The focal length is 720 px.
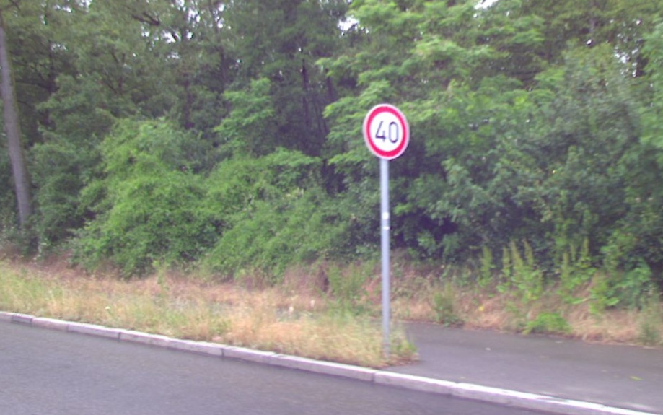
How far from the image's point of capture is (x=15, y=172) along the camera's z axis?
28146 mm

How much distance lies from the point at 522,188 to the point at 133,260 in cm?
1141

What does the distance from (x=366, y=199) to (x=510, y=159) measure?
3.08 metres

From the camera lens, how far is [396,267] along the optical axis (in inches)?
561

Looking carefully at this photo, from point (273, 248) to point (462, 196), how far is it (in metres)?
5.36

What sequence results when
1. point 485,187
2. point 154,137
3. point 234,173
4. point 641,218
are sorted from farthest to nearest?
point 154,137
point 234,173
point 485,187
point 641,218

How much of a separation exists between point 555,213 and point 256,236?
8.03 m

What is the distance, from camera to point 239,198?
20.5 metres

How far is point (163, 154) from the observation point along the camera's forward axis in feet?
69.8

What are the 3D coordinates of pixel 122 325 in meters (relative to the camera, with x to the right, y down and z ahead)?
(-3.01, 1.65, 10.60)

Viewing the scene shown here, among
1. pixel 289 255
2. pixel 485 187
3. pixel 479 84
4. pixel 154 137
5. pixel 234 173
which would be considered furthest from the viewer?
pixel 154 137

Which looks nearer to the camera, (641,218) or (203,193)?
(641,218)

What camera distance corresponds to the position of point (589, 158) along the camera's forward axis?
12.2m

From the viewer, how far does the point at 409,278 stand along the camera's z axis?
14.2m

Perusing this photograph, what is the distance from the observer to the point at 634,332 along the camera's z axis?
10.0 m

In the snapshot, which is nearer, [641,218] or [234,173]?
[641,218]

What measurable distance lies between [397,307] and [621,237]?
4.02 meters

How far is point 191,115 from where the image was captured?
40.4 m

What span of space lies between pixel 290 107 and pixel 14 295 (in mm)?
12964

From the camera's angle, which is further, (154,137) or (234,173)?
(154,137)

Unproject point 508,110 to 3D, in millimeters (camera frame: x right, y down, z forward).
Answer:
(3314, -1757, 13264)

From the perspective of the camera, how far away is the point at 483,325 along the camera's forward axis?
11427mm

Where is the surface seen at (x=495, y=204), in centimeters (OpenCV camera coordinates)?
(289, -5, 1248)
